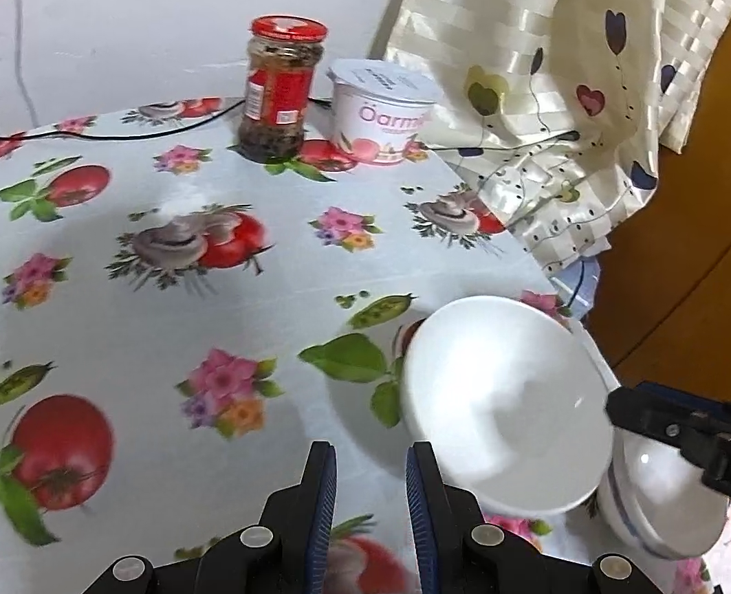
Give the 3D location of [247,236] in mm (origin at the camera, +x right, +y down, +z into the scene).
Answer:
(-87, -47, 307)

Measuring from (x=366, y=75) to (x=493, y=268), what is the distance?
0.23 metres

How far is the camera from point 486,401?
0.664 ft

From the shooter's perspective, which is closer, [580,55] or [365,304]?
[365,304]

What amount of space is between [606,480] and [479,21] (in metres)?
0.54

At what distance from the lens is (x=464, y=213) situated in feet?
1.29

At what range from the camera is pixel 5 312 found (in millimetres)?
212

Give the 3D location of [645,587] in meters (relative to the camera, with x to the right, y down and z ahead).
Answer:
(0.051, 0.050, 0.050)

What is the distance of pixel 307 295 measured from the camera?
0.917 feet

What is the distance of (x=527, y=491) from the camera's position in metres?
0.16

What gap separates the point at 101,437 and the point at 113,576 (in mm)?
158

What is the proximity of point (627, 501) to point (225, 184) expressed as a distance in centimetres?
37.0

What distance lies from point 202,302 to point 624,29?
0.56 meters

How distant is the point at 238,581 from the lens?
0.06 metres

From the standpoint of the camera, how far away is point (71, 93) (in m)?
0.43

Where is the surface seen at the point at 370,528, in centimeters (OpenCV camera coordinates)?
(0.2, 11.4, 18.8)

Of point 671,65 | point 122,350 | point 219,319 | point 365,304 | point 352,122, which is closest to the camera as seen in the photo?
point 122,350

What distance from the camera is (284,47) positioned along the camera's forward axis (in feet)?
0.97

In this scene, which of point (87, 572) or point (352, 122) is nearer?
point (87, 572)

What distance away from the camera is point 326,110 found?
0.49 metres

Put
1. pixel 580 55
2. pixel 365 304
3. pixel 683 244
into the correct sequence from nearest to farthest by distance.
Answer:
1. pixel 365 304
2. pixel 580 55
3. pixel 683 244

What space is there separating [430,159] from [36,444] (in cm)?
44.3

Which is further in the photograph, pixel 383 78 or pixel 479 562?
pixel 383 78
